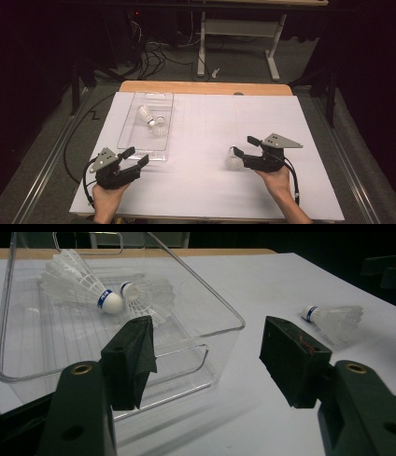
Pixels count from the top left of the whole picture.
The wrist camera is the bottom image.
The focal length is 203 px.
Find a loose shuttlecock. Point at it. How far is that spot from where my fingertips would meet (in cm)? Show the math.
Where the fingertips would meet: at (207, 335), depth ≈ 10.8 cm
Loose shuttlecock: at (336, 318), depth ≈ 29.4 cm
Ahead = object depth − fingertip depth = 29.4 − 10.8 = 18.6 cm
Right of the fingertips ≈ 19.7 cm
Down from the fingertips ≈ -3.3 cm
Total distance = √(ahead² + right² + down²) = √(18.6² + 19.7² + (-3.3)²) = 27.3 cm
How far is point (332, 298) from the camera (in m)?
0.460
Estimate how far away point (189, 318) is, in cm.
25.0
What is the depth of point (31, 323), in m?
0.223
